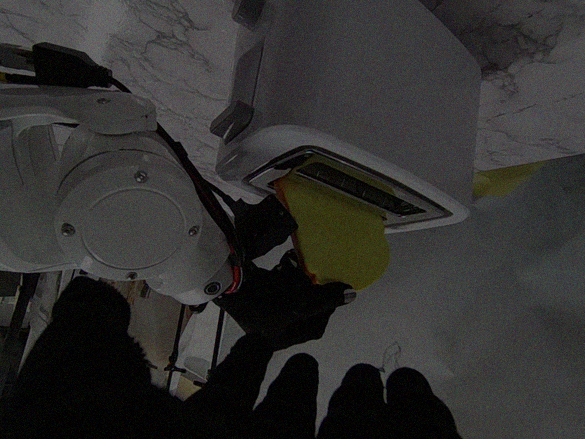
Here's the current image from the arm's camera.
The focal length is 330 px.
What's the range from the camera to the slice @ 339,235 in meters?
0.331
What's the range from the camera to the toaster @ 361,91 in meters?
0.230
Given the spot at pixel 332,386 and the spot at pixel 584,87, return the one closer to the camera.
spot at pixel 584,87
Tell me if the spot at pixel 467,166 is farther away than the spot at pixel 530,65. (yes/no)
no
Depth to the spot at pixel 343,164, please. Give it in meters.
0.242
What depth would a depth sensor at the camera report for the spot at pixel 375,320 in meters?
0.860
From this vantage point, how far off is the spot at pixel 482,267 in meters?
0.805
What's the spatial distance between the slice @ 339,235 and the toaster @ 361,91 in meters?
0.143
